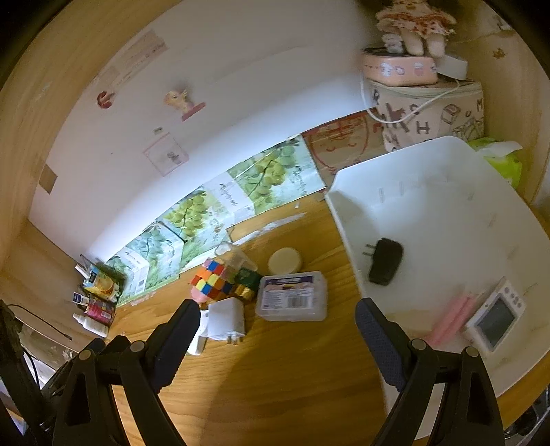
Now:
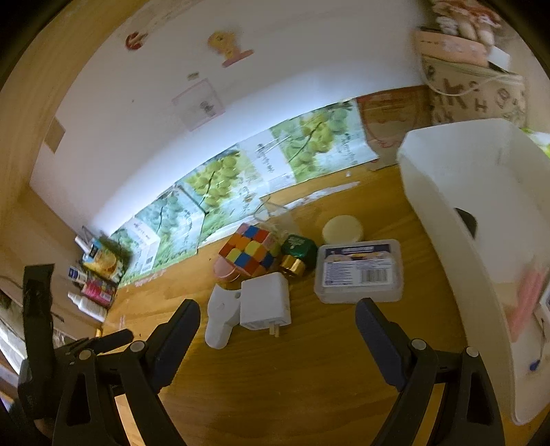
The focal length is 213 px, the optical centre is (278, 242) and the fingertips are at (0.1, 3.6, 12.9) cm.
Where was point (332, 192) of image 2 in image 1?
[282, 224]
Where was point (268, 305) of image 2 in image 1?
[226, 322]
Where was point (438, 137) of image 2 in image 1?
[370, 170]
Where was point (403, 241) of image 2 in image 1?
[333, 269]
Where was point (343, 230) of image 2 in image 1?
[284, 261]
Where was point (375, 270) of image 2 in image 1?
[299, 298]
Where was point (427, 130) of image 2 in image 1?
[356, 167]
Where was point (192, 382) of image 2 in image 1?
[178, 380]
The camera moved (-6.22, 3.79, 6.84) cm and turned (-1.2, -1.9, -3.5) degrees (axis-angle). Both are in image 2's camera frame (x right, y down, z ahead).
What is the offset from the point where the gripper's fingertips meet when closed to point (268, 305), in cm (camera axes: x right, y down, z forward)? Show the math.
In image 1: (226, 322)
Lens distortion: too large to triangulate
Depth ≈ 22.1 cm
Right of the camera ≈ -1.1 cm
Down from the camera ≈ 6.7 cm
Offset = (right, down, depth) − fingertips = (-1.1, 6.7, 22.1) − (0.1, 3.6, 12.9) = (-1.2, 3.1, 9.2) cm
Is that point where the fingertips would close? no
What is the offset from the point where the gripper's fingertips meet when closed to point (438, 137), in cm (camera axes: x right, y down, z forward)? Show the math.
In image 1: (370, 170)
Lens distortion: too large to triangulate
Depth ≈ 17.6 cm
Right of the camera ≈ 19.1 cm
Down from the camera ≈ -12.5 cm
Offset = (right, down, depth) − fingertips = (19.1, -12.5, 17.6) − (0.1, 3.6, 12.9) = (19.0, -16.1, 4.7) cm
Is that point where the fingertips would close? no
